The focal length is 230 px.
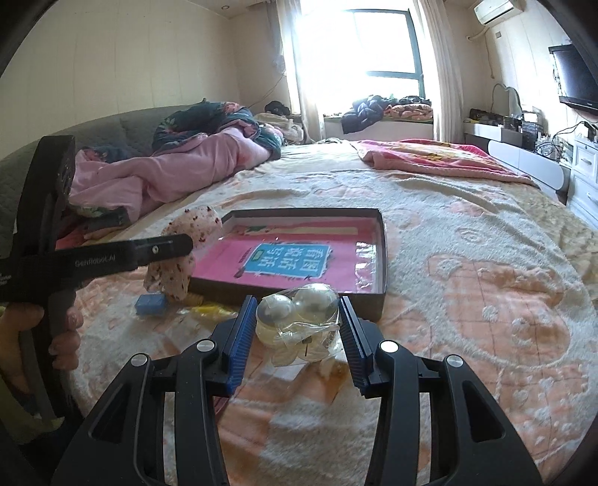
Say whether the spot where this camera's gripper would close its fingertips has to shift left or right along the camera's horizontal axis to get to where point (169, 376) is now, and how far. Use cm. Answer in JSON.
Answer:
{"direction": "left", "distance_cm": 4.4}

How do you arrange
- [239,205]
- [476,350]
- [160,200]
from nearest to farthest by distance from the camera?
[476,350]
[239,205]
[160,200]

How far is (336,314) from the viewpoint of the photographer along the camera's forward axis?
0.371ft

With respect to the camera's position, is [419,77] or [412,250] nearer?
[412,250]

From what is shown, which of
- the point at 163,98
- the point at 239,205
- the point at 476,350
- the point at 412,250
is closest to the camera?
the point at 476,350

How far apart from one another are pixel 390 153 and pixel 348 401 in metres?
0.824

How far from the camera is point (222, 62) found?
210.1 cm

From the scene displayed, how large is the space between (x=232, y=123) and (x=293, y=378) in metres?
1.271

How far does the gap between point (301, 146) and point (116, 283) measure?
1.629 m

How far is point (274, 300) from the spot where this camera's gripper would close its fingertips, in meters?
0.021

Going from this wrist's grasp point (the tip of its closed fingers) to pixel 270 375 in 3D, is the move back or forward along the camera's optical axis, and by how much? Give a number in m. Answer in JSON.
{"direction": "forward", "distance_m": 0.048}

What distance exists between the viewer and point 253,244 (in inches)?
15.92

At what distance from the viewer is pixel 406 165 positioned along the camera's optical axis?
701mm

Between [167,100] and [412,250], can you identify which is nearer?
[412,250]

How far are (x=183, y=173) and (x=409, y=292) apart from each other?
2.813 feet

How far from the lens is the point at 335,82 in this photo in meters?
2.624

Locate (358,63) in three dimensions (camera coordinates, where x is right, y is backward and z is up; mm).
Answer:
(900, -2443, 2623)

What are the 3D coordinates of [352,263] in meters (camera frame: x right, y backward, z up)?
(0.080, -0.321, -0.024)

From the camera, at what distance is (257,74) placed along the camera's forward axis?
2.383 metres

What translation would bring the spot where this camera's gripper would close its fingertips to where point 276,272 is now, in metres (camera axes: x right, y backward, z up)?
(-0.029, -0.191, -0.001)

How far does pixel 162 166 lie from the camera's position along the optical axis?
2.383 ft

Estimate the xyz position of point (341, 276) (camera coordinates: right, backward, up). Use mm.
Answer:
(59, -296, -41)

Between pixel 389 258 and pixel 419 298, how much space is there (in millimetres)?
94

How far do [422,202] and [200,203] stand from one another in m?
0.641

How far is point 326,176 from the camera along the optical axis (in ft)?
2.444

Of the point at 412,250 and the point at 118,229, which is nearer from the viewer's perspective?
the point at 412,250

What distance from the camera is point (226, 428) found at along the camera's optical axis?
13.2cm
